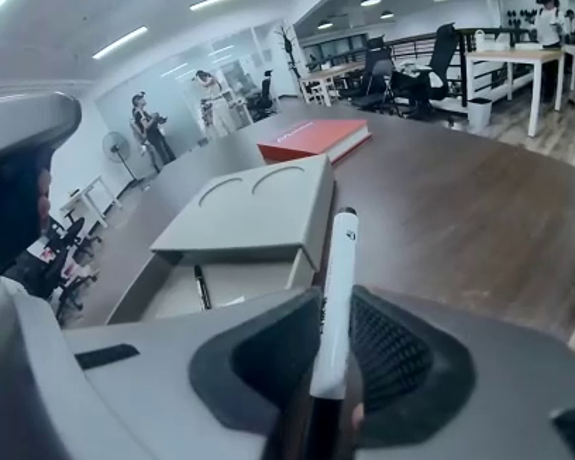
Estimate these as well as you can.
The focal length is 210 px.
Between the point at x=241, y=55 and the point at x=326, y=117, the nearer to the camera turns out to be the point at x=326, y=117.
Measured from the camera, the point at x=371, y=218 is 24.0 cm away.
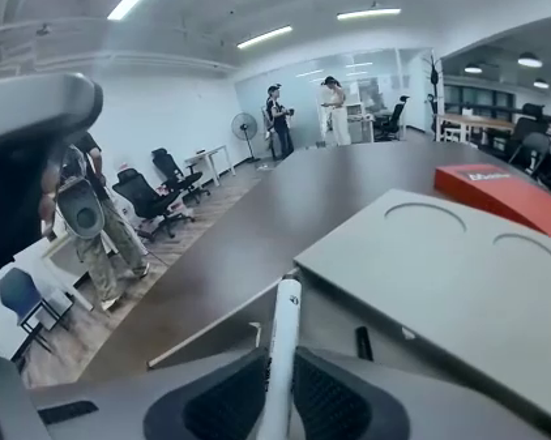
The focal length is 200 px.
Between the point at x=315, y=110 and the point at x=387, y=267, the nearer to the camera turns out to be the point at x=387, y=267.
Measured from the camera, the open grey cardboard box at x=452, y=277 is 9.6 cm away.
